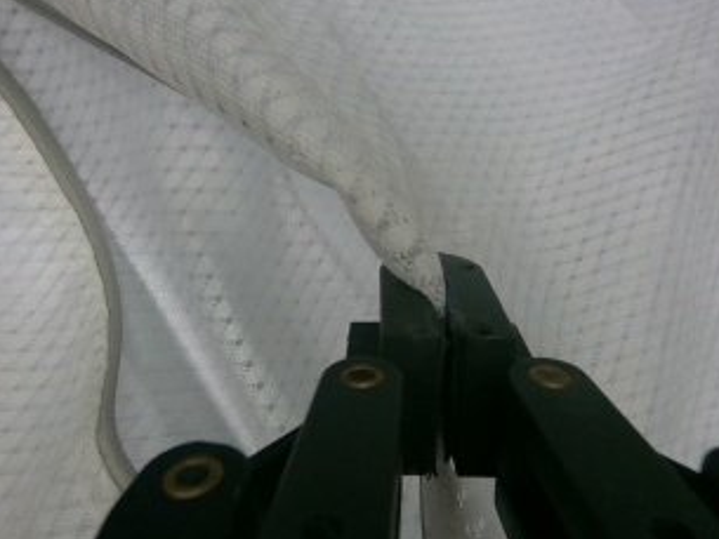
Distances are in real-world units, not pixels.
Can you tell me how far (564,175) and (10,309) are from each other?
0.602 feet

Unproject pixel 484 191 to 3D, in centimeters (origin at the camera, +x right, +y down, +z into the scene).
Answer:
(4.4, -2.7, 17.6)

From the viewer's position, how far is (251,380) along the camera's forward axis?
158mm

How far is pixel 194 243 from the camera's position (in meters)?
0.163

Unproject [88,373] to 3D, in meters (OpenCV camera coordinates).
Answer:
(-0.081, 0.031, 0.158)

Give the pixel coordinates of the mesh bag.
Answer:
(274, 114)

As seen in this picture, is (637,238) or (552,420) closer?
(552,420)

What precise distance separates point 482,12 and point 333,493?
18.8cm

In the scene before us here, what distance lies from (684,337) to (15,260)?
21.7cm

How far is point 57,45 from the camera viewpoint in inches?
6.88

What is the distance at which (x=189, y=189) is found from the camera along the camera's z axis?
0.164 meters

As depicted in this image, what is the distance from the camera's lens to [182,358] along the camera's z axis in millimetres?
159

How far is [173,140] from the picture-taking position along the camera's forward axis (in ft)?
0.547

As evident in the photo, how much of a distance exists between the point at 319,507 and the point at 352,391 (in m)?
0.020

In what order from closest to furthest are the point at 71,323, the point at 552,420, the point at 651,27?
1. the point at 552,420
2. the point at 71,323
3. the point at 651,27

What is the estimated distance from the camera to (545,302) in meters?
0.168

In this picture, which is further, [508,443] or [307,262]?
[307,262]

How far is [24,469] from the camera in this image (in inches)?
5.93
